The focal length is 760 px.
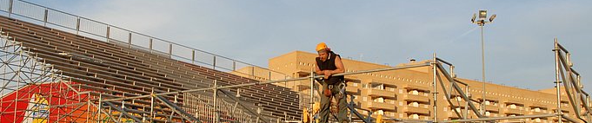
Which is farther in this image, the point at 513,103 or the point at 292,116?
the point at 513,103

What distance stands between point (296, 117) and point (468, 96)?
38.9 feet

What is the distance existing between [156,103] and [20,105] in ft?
20.6

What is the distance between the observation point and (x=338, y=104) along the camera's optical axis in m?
12.8

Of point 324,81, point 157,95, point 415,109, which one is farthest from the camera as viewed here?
point 415,109

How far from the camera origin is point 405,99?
5558 centimetres

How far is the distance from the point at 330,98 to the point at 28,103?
558 inches

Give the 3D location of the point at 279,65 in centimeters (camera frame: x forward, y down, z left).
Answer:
(4818, 25, 105)

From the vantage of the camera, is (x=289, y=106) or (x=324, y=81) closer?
(x=324, y=81)

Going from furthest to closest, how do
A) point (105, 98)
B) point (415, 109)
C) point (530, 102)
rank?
point (530, 102), point (415, 109), point (105, 98)

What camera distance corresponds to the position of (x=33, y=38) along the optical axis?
23.1 meters

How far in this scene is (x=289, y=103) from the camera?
94.0 ft

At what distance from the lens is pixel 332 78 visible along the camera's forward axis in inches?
495

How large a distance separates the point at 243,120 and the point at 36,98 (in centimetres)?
726

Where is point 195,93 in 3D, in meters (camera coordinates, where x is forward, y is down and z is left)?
(23.43, 0.98, 3.13)

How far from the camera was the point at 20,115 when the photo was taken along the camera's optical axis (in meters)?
23.2

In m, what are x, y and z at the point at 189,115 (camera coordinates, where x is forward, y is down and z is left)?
(17.76, 1.28, 2.51)

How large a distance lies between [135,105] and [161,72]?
6.64m

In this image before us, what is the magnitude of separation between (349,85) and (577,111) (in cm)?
3960

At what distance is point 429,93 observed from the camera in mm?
58145

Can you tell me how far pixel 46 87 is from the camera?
24665 millimetres

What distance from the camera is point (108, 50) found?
86.6ft
